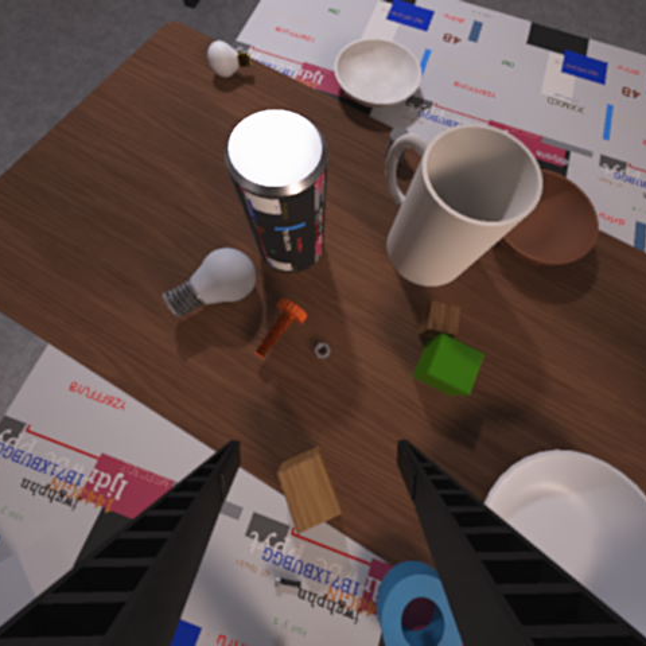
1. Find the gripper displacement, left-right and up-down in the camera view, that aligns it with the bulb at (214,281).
left 3.4 inches, then up 3.6 inches
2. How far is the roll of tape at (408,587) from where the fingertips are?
about 5.8 inches
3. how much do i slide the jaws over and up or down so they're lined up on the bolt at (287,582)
left 1.0 inches, then down 5.3 inches
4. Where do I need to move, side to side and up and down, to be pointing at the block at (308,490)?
left 0.3 inches, then down 2.1 inches
